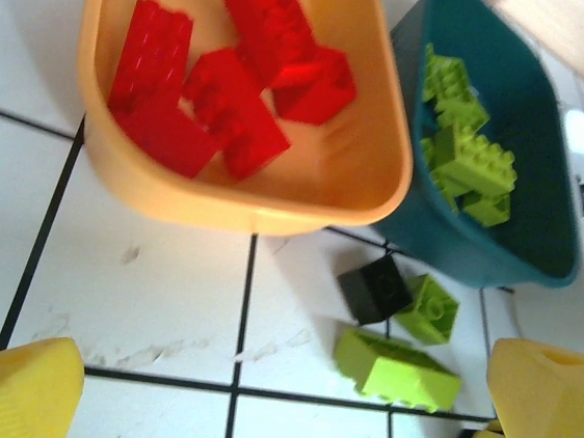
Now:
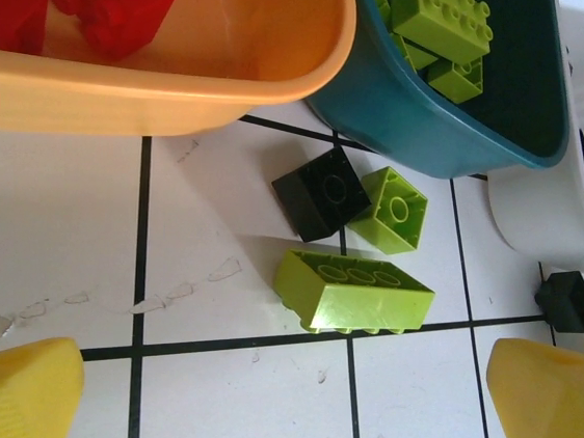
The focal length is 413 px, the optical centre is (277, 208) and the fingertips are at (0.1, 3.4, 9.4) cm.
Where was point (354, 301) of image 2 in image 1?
[399, 374]
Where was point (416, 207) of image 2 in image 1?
[448, 308]
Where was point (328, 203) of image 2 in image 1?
[381, 297]
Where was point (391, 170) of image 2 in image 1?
[429, 277]
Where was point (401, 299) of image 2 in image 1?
[435, 380]
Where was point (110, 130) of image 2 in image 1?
[235, 228]
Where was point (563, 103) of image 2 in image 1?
[573, 236]
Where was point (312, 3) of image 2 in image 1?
[381, 155]
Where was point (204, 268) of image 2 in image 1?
[284, 335]
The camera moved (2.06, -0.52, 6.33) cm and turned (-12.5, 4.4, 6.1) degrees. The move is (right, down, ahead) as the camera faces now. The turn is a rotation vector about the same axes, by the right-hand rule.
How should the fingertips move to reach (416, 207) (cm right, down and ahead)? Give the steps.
Same point in image 1: (448, 308)
Lens distortion: small
Corrected for the turn = (448, 308) rotated by (12.5, -4.4, -6.1) degrees = (413, 199)
Parallax in y = 199 − 207 = -8 px, too small to triangulate
Depth by eye ≈ 21.3 cm
Right of the camera = (x − centre x) × depth ÷ focal length = (416 − 277) × 21.3 ÷ 413 = 7.2 cm
Down from the camera = (y − centre y) × depth ÷ focal length = (207 − 208) × 21.3 ÷ 413 = -0.1 cm
Offset = (right, down, depth) − fingertips = (7.2, -0.1, 21.3) − (0.1, 3.4, 9.4) = (7.1, -3.5, 11.9) cm
Between the fingers? no
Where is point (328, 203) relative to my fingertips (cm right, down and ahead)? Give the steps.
Same point in image 1: (381, 297)
Lens distortion: small
Corrected for the turn = (381, 297) rotated by (12.5, -4.4, -6.1) degrees = (350, 196)
Parallax in x = 350 − 328 = 22 px
Pixels from centre = 350 − 277 = 73 px
Depth = (focal length × move right − pixels from centre × move ahead) ÷ parallax = (413 × 2.06 − 73 × 6.33) ÷ 22 = (850.78 − 462.09) ÷ 22 = 388.69 ÷ 22 = 17.7 cm
Right of the camera = (x − centre x) × depth ÷ focal length = (328 − 277) × 17.7 ÷ 413 = 2.2 cm
Down from the camera = (y − centre y) × depth ÷ focal length = (203 − 208) × 17.7 ÷ 413 = -0.2 cm
Offset = (right, down, depth) − fingertips = (2.2, -0.2, 17.7) − (0.1, 3.4, 9.4) = (2.1, -3.6, 8.3) cm
Between the fingers? no
